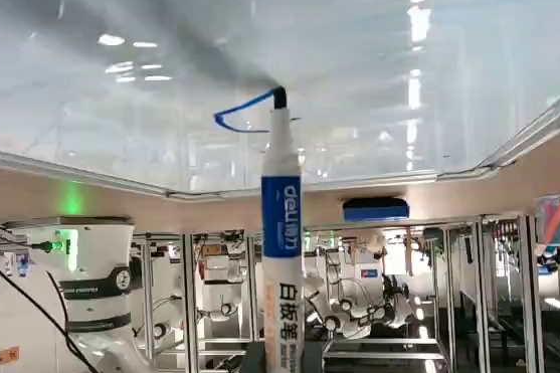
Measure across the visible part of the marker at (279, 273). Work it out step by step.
Real size ≈ 1.3 cm
Endpoints: (263, 273), (302, 273)
Size in the image = 302 - 263 = 39 px
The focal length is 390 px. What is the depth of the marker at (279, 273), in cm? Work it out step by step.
Distance = focal length · real size / size in the image = 390 · 1.3 / 39 = 13.0 cm
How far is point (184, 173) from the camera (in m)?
0.292
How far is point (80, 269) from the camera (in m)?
0.720
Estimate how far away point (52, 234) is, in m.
0.711
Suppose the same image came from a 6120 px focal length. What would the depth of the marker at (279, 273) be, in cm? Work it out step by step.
Distance = focal length · real size / size in the image = 6120 · 1.3 / 39 = 204.0 cm
